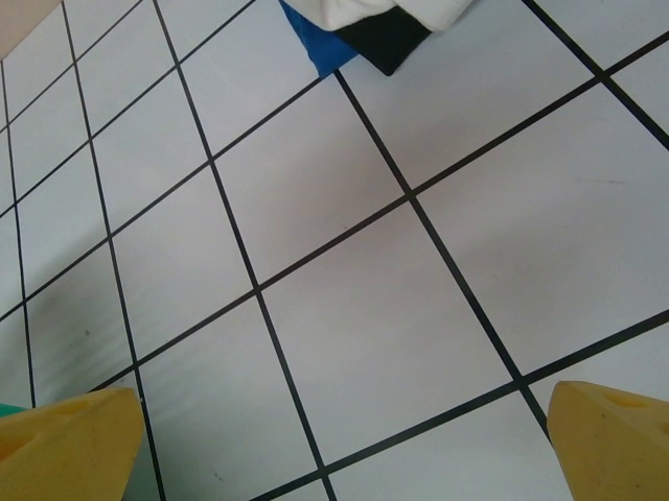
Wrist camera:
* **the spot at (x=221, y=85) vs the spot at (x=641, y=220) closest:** the spot at (x=641, y=220)
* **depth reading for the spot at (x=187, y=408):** 9.3 inches
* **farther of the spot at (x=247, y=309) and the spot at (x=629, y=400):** the spot at (x=247, y=309)
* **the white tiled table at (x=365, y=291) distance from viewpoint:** 8.2 inches
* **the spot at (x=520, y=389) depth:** 6.6 inches
